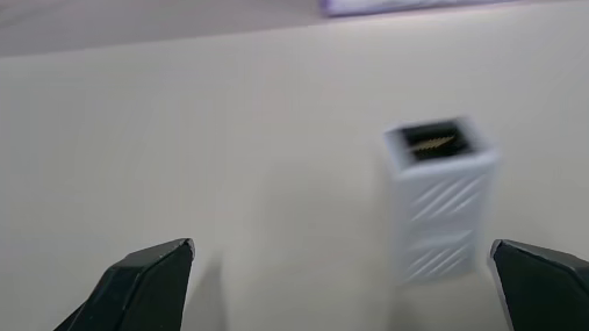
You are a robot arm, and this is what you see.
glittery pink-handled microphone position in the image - Not in frame.
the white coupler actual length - 4 cm.
